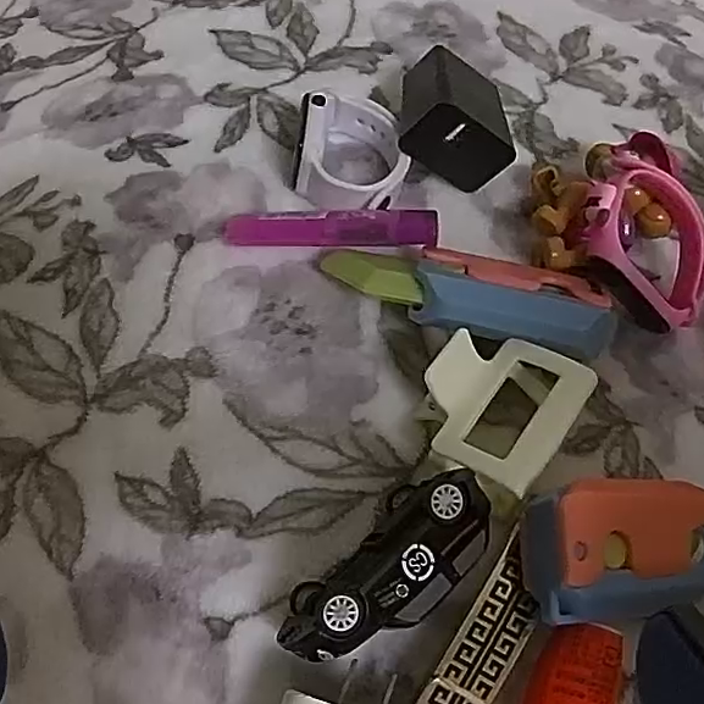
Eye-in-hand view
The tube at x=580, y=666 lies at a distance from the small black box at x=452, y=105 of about 20.4 cm.
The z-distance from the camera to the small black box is 26.9 cm.
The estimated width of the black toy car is 2.8 cm.
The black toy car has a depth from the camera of 20.6 cm.
